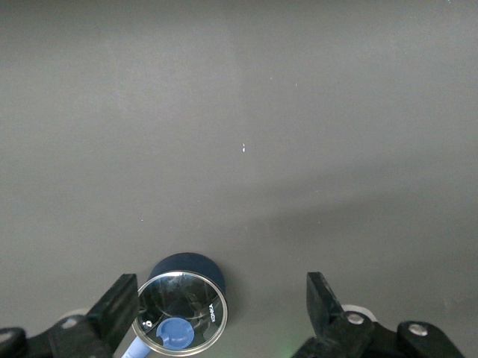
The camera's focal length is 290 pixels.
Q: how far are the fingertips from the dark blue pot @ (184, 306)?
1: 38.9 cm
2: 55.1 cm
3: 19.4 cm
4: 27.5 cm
1

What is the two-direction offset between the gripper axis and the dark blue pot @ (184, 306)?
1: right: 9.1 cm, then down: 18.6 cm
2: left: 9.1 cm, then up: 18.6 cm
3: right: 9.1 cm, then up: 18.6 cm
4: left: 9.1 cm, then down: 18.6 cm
4

